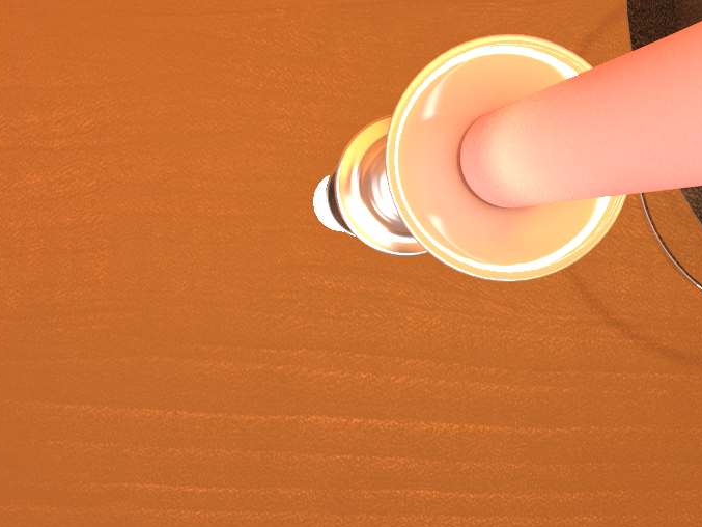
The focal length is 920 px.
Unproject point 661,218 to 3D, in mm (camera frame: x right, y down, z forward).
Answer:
(95, -14, 289)

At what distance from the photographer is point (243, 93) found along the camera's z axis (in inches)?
11.0

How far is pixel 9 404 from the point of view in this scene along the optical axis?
28 cm

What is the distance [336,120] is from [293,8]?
4cm

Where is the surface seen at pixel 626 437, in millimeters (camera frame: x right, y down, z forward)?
(84, 53, 291)

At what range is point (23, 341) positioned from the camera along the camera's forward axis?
277 millimetres

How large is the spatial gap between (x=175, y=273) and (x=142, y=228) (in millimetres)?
17

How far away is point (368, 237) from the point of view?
0.28 meters

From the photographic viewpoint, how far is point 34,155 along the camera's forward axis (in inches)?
10.8

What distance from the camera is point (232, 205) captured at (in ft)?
0.92

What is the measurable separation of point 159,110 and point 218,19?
33 mm

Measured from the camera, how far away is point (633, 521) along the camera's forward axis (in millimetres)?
293

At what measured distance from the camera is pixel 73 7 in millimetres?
274

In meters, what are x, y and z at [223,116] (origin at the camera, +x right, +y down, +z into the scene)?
(-0.04, -0.04, 0.28)

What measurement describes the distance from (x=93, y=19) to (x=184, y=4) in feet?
0.09

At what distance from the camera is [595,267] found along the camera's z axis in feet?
0.94

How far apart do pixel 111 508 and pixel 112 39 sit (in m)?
0.14

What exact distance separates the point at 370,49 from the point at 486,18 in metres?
0.04
